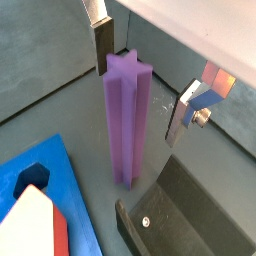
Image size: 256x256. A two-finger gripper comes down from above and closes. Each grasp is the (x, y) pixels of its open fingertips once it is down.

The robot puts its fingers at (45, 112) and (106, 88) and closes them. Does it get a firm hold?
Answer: No

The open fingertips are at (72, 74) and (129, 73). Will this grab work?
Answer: No

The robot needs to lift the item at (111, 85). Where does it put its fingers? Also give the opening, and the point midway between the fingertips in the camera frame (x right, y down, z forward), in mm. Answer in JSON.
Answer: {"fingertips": [[95, 100], [160, 101]], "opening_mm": 63, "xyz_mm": [3, -21, 152]}

